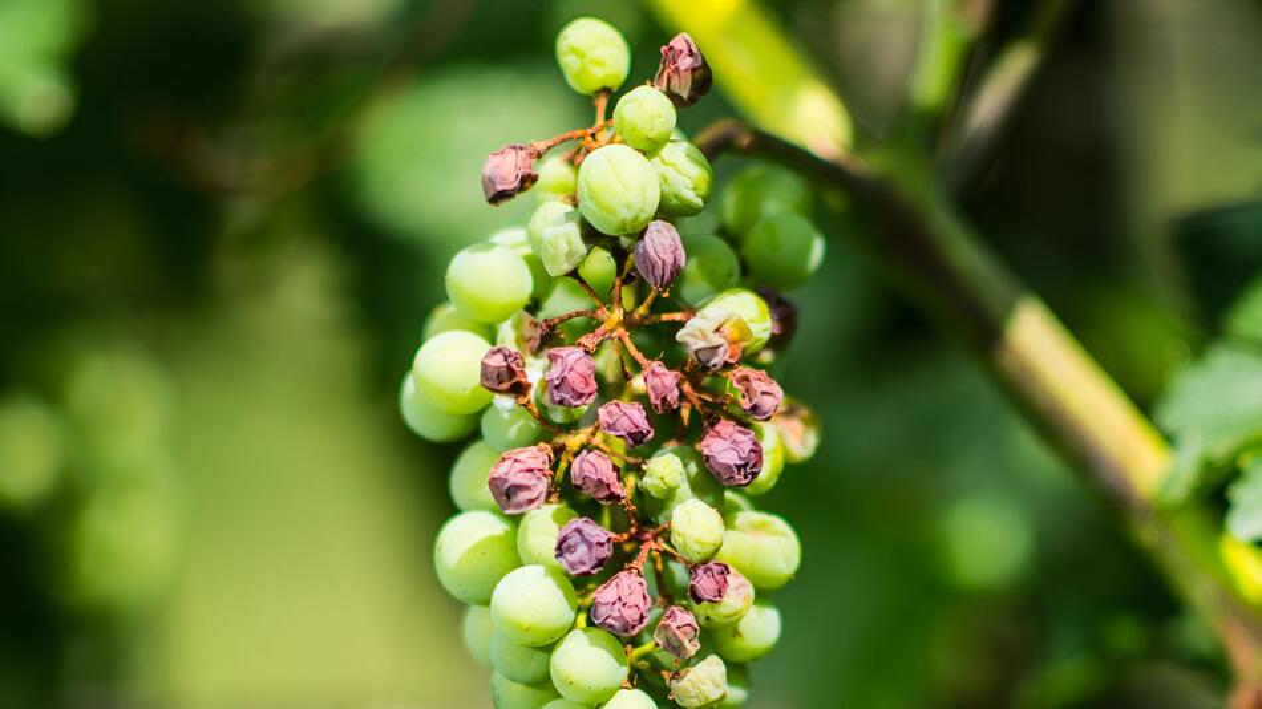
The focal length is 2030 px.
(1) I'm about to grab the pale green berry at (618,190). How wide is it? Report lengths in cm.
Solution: 1.1
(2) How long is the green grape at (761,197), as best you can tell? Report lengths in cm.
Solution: 1.4
